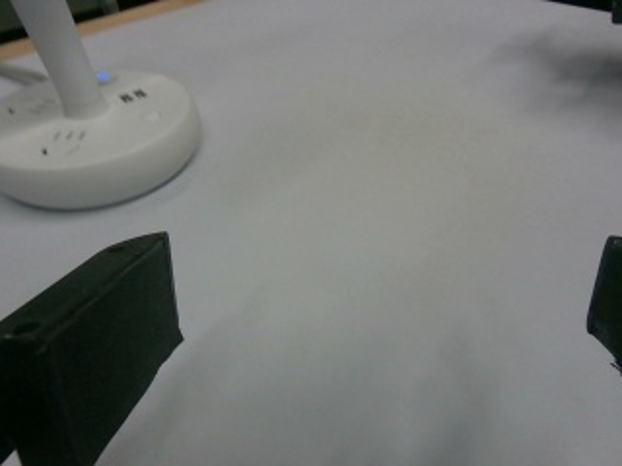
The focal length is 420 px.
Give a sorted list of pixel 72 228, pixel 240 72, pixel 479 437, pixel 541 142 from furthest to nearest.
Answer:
pixel 240 72
pixel 541 142
pixel 72 228
pixel 479 437

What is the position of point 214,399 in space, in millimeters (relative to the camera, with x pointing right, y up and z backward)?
(-35, -61, -159)

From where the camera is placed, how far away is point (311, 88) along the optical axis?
0.34m

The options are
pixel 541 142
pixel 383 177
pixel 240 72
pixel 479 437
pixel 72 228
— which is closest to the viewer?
pixel 479 437

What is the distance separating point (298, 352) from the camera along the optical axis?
171 mm

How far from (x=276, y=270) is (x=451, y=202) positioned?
10.7cm

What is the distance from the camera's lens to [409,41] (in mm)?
406

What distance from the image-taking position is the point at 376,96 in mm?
327

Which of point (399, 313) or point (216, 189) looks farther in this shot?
point (216, 189)

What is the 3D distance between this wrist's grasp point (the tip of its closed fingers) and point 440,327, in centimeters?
8.1

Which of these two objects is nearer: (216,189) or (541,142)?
(216,189)

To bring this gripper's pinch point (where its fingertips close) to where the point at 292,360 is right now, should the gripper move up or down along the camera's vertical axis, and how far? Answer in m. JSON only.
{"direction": "down", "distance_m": 0.043}

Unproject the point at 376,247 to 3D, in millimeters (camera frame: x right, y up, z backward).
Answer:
(33, -7, -211)

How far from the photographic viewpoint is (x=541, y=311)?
0.592 ft

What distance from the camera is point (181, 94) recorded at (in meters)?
0.27

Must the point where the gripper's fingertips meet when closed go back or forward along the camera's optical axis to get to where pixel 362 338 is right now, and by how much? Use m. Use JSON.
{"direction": "forward", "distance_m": 0.062}

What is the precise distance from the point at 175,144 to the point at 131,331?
0.604 feet

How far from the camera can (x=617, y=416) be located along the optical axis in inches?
5.77

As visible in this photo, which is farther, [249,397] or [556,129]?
[556,129]

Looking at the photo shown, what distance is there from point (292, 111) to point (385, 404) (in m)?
0.22

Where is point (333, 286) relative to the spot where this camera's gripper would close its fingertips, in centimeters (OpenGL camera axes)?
(-0.8, -1.7, -8.2)

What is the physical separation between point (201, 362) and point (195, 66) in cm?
28.0

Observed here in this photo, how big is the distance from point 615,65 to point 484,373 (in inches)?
14.18

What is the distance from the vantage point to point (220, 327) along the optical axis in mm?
181

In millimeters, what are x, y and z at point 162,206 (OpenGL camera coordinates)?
(-81, 14, -237)

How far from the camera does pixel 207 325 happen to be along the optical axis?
0.18 metres

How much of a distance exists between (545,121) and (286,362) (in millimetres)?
259
